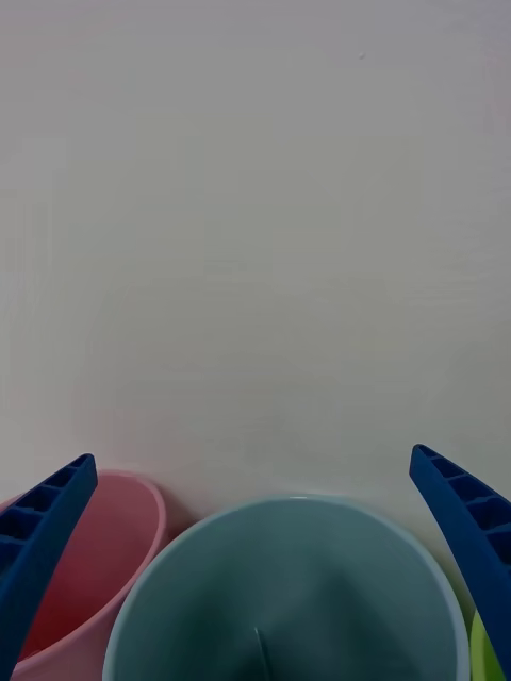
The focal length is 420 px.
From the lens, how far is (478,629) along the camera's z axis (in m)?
0.177

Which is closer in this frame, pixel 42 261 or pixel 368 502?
pixel 368 502

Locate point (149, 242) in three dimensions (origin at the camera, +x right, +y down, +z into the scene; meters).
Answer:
(-0.063, -0.064, 0.261)

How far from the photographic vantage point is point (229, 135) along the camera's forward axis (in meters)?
0.221

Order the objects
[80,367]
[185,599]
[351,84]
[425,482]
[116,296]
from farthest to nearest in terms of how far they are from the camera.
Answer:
[80,367] → [116,296] → [185,599] → [351,84] → [425,482]

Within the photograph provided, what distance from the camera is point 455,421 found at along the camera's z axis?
0.745 feet

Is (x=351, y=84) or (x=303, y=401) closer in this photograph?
(x=351, y=84)

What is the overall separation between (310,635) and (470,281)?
247 mm

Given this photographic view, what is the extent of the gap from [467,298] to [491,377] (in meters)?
0.043

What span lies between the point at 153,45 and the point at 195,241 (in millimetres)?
104

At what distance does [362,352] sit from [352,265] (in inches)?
1.93

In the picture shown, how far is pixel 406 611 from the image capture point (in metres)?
0.227

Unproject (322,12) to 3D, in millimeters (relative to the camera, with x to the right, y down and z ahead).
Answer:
(32, -151, 188)

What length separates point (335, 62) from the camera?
0.192m

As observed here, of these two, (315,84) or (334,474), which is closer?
(315,84)

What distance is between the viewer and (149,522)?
0.326 meters

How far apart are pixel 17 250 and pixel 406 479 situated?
30.9cm

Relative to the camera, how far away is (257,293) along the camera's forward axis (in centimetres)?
24.6

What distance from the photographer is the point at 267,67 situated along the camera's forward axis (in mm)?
203

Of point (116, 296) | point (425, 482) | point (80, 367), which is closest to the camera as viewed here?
point (425, 482)

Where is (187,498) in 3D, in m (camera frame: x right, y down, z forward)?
(-0.050, 0.123, 0.331)

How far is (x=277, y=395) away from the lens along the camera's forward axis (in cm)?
26.5

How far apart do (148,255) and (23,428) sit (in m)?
0.226
